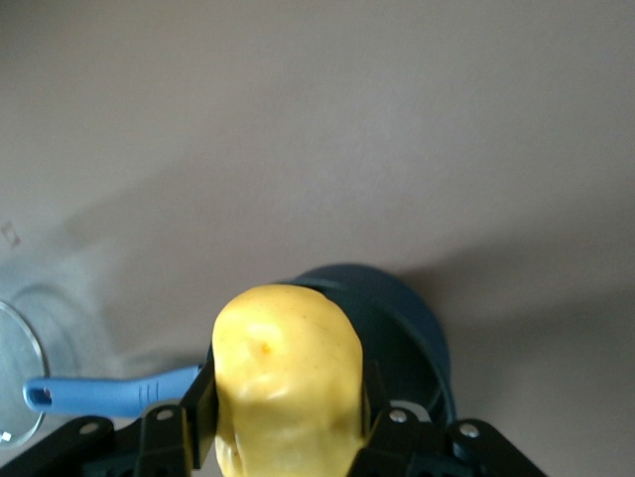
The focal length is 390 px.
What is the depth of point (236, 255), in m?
0.35
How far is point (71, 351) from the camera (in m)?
0.43
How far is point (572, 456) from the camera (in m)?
0.27
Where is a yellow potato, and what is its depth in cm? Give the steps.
Location: (285, 345)
Edges: (216, 380), (361, 380)
Span in pixels = 361 - 216 = 145 px
Actual span: about 5.1 cm
Distance = focal length * actual span / span in pixels = 390 * 5.1 / 145 = 13.7 cm
